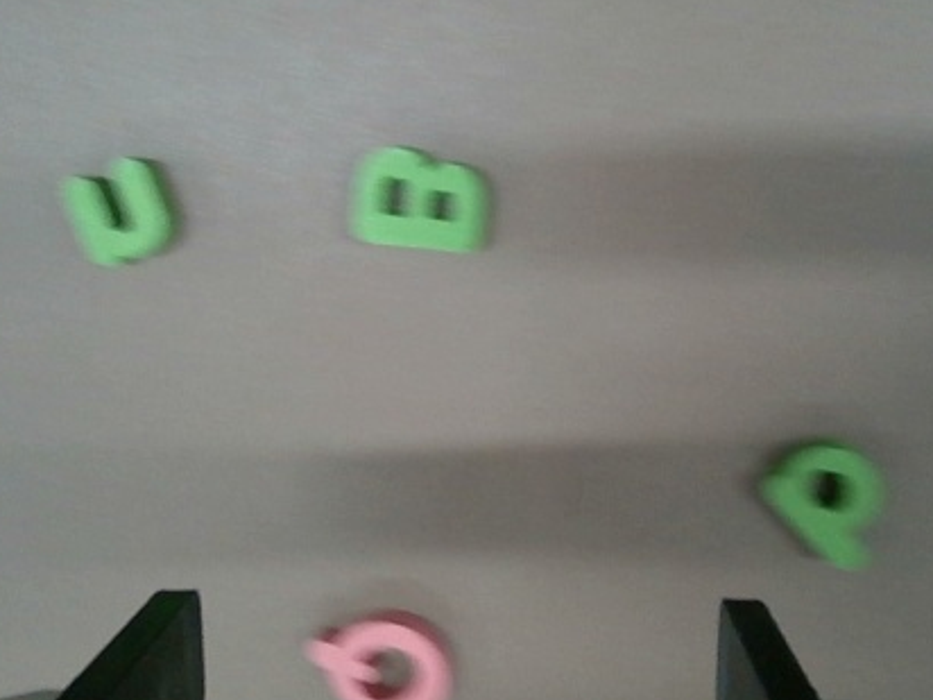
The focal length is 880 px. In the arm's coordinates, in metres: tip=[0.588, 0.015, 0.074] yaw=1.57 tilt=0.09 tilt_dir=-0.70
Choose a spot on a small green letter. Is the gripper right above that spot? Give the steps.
Small green letter: pixel (823, 490)
Spot straight below the gripper: (495, 491)
Gap right in the image ≈ 0.088 m
Gap up in the image ≈ 0.001 m
Image right, in the arm's axes = (cos(yaw), sin(yaw)) = (cos(1.57), sin(1.57)) = (0.001, 1.000)
Image up, in the arm's axes = (-sin(yaw), cos(yaw)) = (-1.000, 0.001)
Move = gap right × image right + gap up × image up = 0.088 × (0.001, 1.000) + 0.001 × (-1.000, 0.001) = (-0.001, 0.088) m
Goal = tip + move = (0.588, 0.015) + (-0.001, 0.088) = (0.587, 0.103) m
Distance to move = √((-0.001)² + 0.088²) = 0.088 m
Lined up (within 0.02 m)? 0.088 ≥ 0.02, so no
